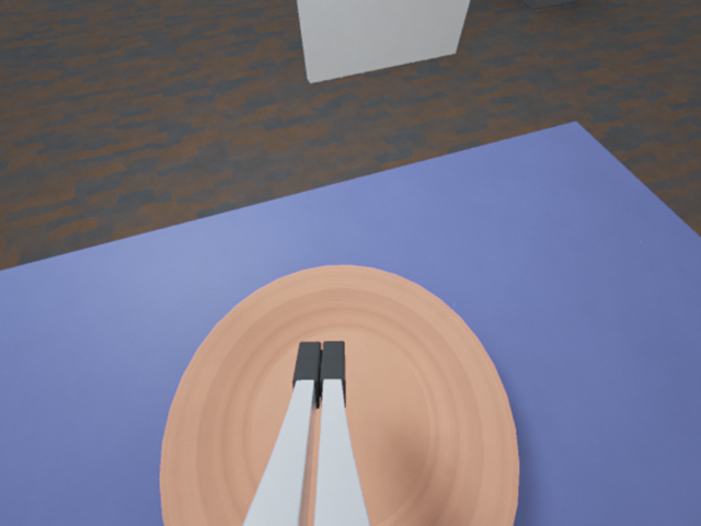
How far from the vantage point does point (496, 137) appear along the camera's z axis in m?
1.214

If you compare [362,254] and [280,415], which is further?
[362,254]

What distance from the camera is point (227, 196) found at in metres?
1.078

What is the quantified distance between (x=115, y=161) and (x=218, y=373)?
4.512 ft

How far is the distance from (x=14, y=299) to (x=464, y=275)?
347 millimetres

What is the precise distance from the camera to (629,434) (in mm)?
181

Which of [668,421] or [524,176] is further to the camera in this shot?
[524,176]

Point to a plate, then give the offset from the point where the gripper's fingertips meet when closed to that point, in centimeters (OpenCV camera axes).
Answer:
(395,409), offset (4.1, 4.8, 4.5)

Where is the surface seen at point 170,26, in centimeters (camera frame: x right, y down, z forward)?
(-101.0, -132.3, 166.5)

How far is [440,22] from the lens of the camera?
1356 millimetres

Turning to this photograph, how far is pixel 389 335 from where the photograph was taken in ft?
0.672

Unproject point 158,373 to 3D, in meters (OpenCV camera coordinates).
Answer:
(-0.130, 0.074, 0.200)

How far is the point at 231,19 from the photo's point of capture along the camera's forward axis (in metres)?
1.700

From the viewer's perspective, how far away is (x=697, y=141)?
3.911 feet

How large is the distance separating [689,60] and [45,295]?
2.490 metres

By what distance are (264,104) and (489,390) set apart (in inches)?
57.90

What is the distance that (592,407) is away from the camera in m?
0.189
